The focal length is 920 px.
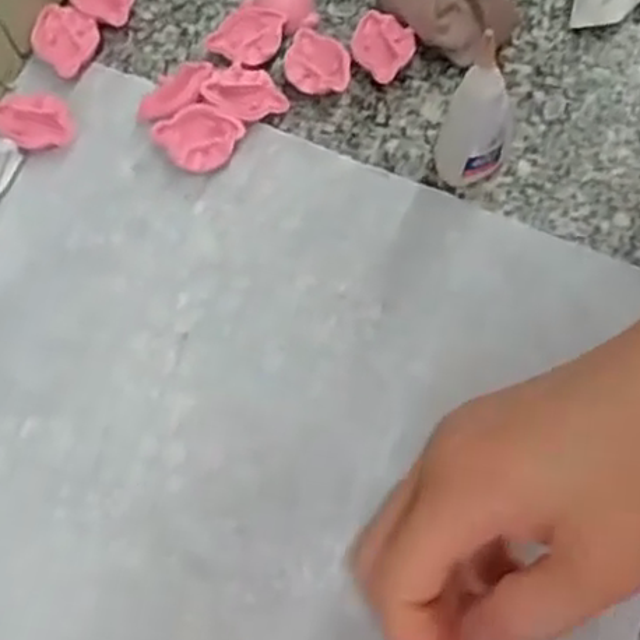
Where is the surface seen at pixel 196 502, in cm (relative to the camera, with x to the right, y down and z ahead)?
(-4.6, 6.7, 35.6)

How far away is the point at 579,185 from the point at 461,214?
5.4 centimetres

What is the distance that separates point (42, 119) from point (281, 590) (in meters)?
0.22

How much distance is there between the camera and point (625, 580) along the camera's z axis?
24.0 centimetres

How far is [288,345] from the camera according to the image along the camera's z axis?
37.6 centimetres

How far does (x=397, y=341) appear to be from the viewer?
1.229ft

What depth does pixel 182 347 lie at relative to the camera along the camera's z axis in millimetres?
379

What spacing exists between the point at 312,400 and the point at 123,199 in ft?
0.40

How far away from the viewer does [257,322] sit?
1.249ft

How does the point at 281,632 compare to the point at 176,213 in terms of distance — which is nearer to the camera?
the point at 281,632

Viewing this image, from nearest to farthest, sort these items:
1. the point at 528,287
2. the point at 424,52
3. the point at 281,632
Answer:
1. the point at 281,632
2. the point at 528,287
3. the point at 424,52

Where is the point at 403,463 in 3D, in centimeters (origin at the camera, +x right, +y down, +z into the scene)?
(3.2, 5.4, 35.4)

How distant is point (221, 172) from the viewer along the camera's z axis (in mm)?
404

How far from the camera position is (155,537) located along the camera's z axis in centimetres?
35.2

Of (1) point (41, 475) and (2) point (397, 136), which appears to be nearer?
(1) point (41, 475)

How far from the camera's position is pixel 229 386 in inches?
14.63

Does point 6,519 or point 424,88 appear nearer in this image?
point 6,519

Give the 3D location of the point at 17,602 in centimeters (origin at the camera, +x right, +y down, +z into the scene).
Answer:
(-10.7, 9.9, 34.6)

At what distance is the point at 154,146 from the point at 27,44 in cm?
7.9

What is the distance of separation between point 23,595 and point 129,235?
14.5 centimetres

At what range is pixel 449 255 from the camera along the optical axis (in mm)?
385

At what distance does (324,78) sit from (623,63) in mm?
142

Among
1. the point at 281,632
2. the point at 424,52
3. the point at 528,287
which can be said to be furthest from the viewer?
the point at 424,52
